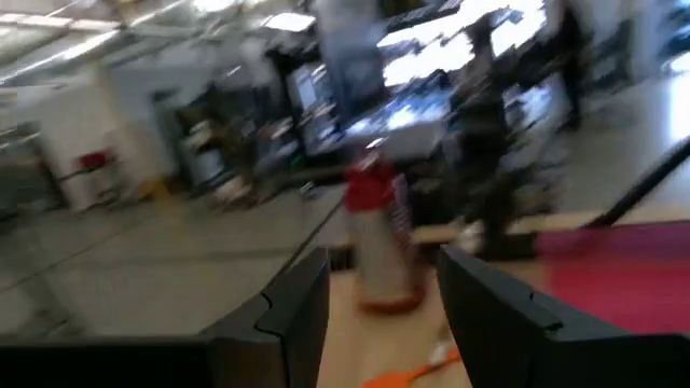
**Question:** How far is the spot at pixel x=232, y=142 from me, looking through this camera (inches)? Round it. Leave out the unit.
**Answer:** 195

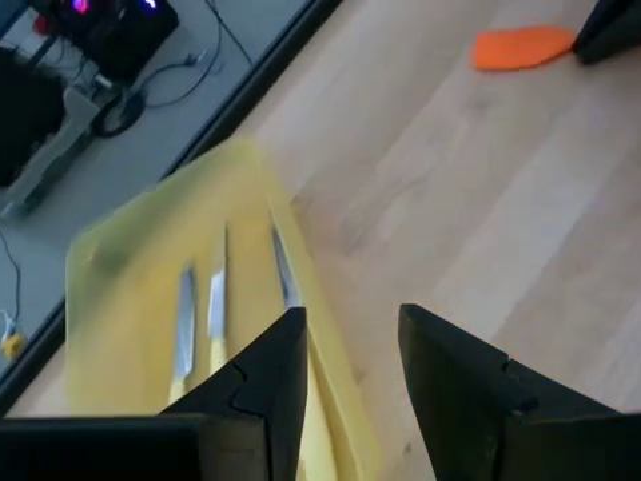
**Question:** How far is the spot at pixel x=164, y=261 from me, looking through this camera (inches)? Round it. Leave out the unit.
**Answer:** 15

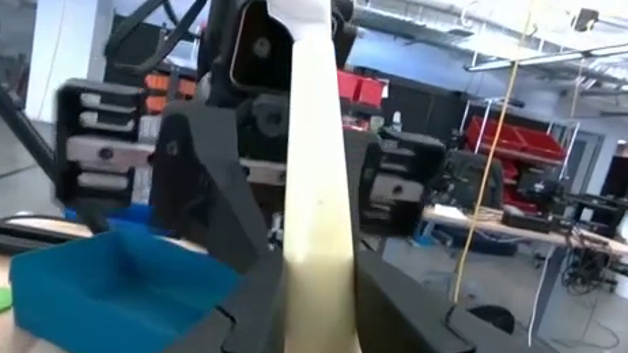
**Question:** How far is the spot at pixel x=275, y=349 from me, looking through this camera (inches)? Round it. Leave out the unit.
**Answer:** 3

